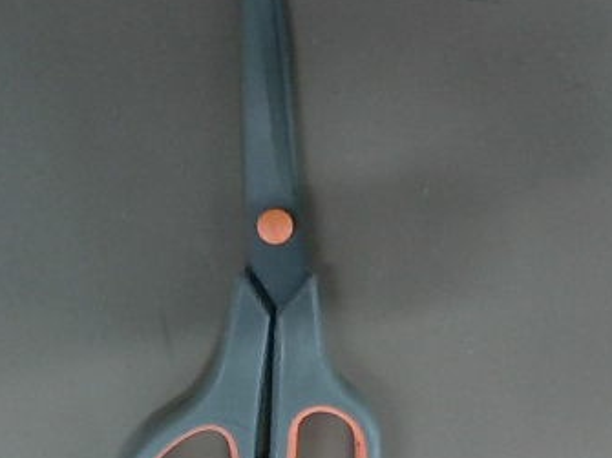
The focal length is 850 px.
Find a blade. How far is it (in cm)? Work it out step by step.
Location: (267, 79)
Endpoints: (244, 110), (292, 107)
Apparent size = √((292 - 244)² + (110 - 107)²) = 48 px
Actual size ≈ 1.3 cm
Depth = focal length · actual size / apparent size = 850 · 1.3 / 48 = 23.0 cm
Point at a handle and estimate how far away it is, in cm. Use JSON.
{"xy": [309, 389], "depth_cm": 25.2}
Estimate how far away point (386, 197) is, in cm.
24.2
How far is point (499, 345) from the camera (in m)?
0.253
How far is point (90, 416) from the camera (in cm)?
26.5
